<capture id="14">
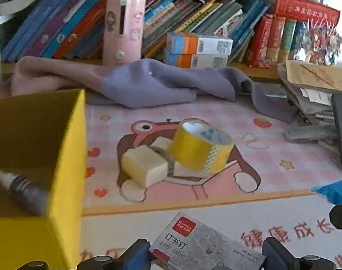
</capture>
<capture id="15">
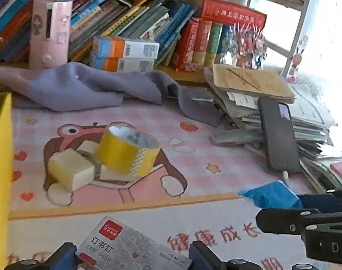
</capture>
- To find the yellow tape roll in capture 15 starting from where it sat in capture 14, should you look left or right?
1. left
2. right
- 1
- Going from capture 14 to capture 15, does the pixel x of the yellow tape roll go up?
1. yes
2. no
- 2
